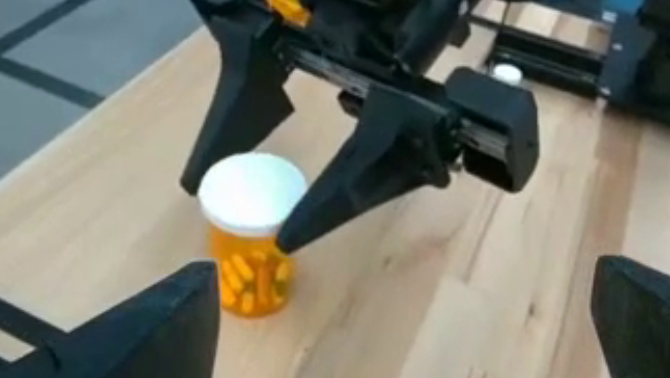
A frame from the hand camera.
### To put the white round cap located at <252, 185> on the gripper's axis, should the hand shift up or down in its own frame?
Down

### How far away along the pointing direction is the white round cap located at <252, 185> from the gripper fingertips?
6.6 inches

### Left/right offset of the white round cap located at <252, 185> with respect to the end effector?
Left 2.0 inches

